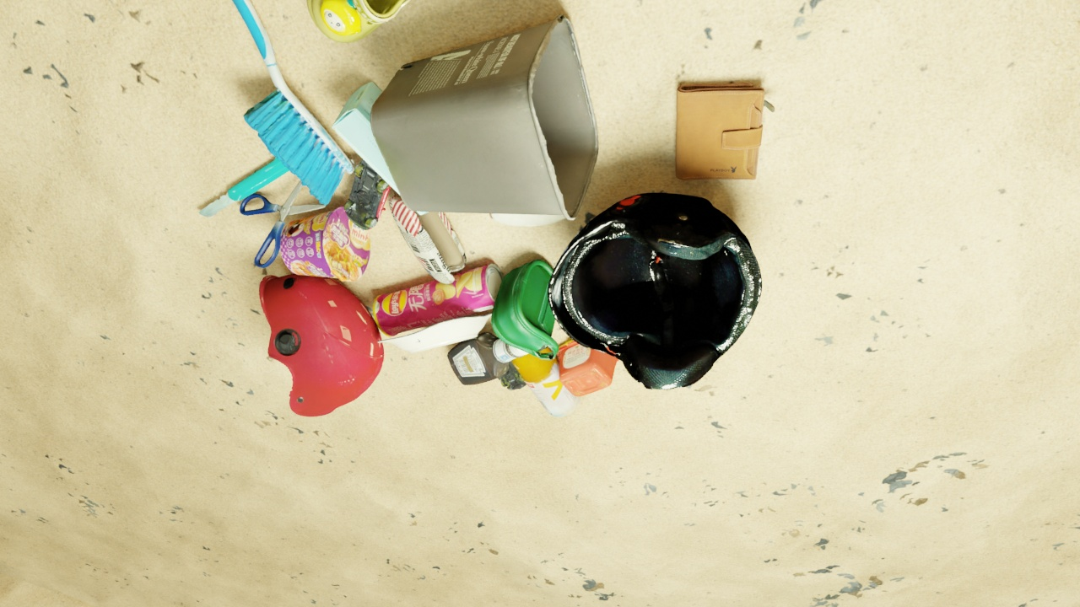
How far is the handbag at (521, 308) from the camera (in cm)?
117.5
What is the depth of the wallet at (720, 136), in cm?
98.7
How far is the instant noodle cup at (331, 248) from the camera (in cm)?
116.3
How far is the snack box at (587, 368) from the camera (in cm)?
128.2
